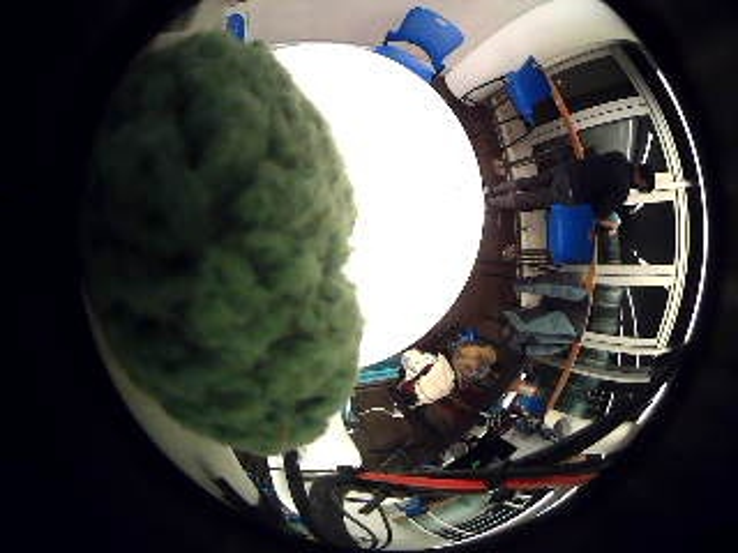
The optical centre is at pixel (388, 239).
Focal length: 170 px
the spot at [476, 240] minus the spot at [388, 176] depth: 134 mm
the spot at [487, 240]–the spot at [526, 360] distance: 1276 mm
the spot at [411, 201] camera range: 487 mm
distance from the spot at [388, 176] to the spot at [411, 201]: 97 mm
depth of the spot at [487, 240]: 1741 mm
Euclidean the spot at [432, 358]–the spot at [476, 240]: 970 mm
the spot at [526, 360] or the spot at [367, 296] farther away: the spot at [526, 360]
